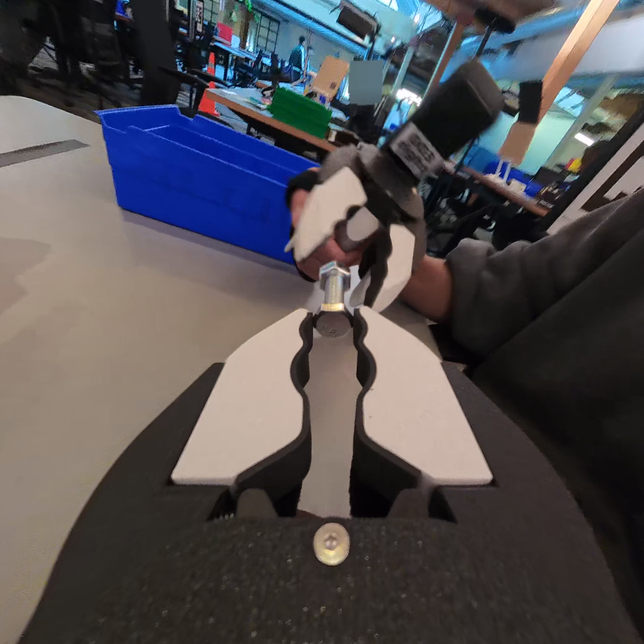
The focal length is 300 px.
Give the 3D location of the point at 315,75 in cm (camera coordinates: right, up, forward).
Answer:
(-3.5, 188.2, 240.5)

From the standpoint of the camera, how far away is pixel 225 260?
1.315 ft

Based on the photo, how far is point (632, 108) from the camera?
12.882 ft

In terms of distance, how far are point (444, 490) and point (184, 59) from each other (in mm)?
5834

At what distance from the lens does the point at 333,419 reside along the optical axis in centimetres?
25.8

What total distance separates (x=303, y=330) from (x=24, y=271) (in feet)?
0.99

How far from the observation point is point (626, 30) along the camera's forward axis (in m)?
3.67

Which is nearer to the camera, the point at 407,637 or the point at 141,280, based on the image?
the point at 407,637

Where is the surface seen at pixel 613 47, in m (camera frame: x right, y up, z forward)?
(3.719, 3.467, 3.783)

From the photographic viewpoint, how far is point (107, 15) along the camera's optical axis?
2662mm

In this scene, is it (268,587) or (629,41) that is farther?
(629,41)

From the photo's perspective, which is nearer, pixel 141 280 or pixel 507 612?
pixel 507 612

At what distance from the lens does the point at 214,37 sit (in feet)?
16.14

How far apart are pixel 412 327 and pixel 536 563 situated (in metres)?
0.40

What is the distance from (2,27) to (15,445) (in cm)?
417.1

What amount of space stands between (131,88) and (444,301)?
512.5 centimetres

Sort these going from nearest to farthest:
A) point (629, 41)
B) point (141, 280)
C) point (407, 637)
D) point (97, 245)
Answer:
point (407, 637) < point (141, 280) < point (97, 245) < point (629, 41)

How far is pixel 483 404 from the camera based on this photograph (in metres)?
0.08

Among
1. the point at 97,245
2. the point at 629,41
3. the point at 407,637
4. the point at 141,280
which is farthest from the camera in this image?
the point at 629,41

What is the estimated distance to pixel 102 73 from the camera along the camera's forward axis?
3.09m

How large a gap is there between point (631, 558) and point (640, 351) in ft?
0.57

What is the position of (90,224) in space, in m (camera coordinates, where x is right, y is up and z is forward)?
(-0.262, 0.110, 0.364)

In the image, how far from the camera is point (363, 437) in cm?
6.9
